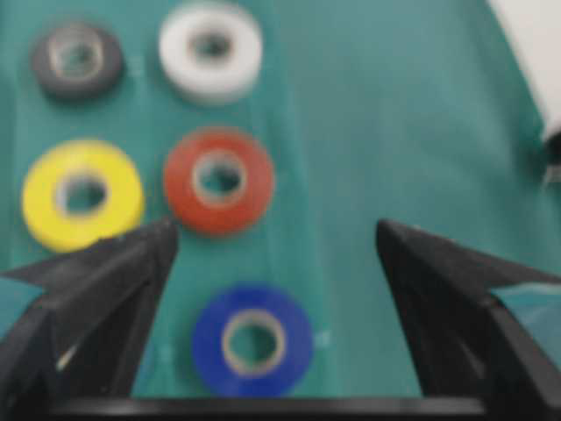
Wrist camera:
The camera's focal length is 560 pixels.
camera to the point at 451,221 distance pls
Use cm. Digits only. 41.5
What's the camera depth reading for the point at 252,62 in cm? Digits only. 42.5
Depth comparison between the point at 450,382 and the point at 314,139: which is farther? point at 314,139
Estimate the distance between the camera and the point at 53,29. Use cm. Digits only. 42.2
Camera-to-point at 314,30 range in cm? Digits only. 46.9
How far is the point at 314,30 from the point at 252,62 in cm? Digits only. 7.8
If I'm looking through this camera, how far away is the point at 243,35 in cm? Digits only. 43.3
